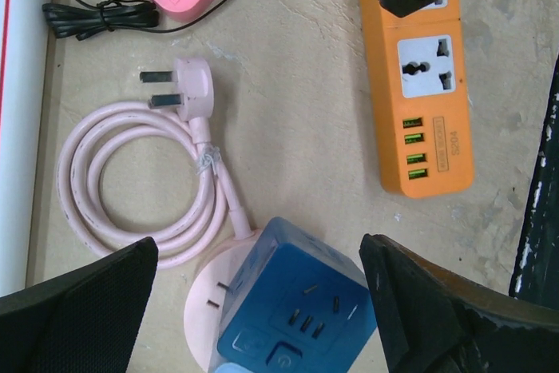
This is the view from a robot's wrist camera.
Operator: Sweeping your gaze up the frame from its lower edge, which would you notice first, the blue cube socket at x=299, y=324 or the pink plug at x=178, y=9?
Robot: the blue cube socket
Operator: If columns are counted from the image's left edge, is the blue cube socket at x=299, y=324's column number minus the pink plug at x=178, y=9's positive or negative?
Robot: positive
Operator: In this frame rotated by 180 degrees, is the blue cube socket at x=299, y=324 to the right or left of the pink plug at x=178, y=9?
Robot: left
